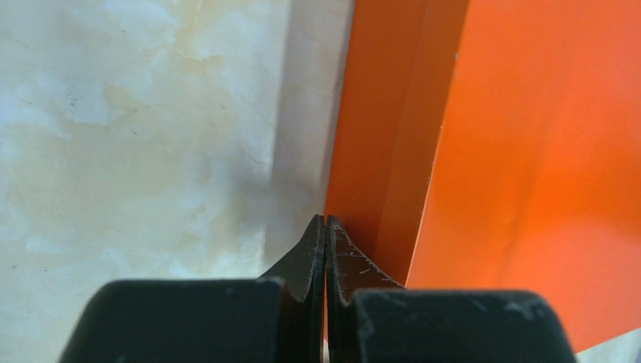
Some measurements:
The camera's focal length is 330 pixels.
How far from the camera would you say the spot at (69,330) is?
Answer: roughly 12.5 centimetres
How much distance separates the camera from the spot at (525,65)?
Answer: roughly 12.1 centimetres
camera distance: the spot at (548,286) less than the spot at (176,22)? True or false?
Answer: false
